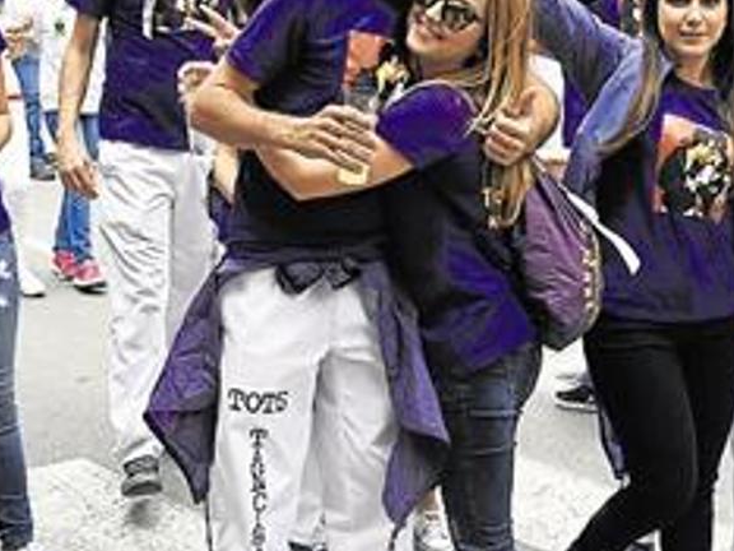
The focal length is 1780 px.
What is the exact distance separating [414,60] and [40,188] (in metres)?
7.81

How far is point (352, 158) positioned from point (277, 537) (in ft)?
2.85

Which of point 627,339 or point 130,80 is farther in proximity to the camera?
point 130,80

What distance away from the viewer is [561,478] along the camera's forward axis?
608cm

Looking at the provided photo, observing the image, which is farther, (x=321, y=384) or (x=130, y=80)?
(x=130, y=80)

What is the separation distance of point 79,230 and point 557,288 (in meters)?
5.32

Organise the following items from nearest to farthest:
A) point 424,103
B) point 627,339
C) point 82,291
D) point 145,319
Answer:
point 424,103 → point 627,339 → point 145,319 → point 82,291

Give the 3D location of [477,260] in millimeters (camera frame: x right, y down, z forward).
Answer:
(236, -31, 3814)

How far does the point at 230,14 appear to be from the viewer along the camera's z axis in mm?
5515

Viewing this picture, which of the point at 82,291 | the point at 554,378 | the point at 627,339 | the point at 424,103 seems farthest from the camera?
the point at 82,291

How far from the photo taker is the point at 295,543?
17.0 feet

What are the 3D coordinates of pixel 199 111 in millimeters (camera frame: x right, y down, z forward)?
(-348, -341, 3721)

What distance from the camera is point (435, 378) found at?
3828 mm

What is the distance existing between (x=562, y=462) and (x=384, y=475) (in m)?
2.52

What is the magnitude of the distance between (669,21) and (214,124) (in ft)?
4.05

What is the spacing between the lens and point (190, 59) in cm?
576

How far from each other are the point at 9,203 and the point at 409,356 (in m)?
2.97

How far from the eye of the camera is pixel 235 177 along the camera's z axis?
417 centimetres

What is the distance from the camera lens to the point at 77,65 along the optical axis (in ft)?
18.9

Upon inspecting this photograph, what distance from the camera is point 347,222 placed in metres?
3.75

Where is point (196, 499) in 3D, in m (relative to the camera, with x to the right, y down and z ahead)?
(-0.38, 0.50, 3.99)

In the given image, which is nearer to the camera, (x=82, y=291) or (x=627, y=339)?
(x=627, y=339)

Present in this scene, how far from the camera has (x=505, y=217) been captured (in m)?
3.82
